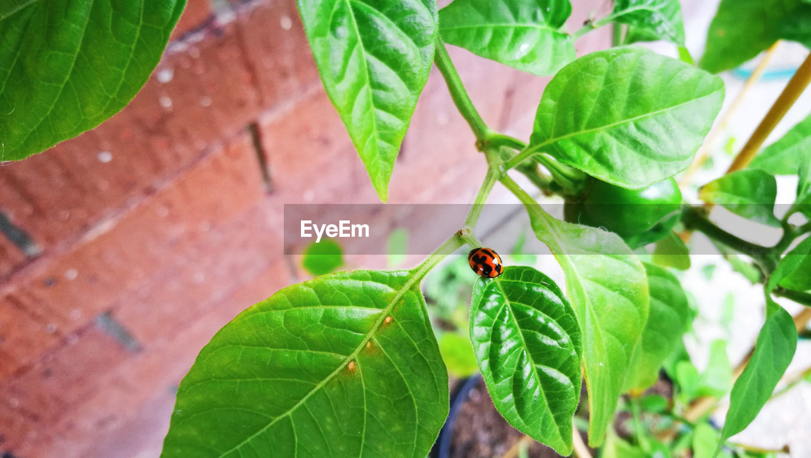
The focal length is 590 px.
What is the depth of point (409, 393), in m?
0.094
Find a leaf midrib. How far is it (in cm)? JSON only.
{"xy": [339, 365], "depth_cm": 9.4}
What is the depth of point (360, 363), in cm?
9.4
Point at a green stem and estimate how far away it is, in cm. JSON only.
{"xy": [460, 93], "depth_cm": 10.7}
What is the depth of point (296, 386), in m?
0.092
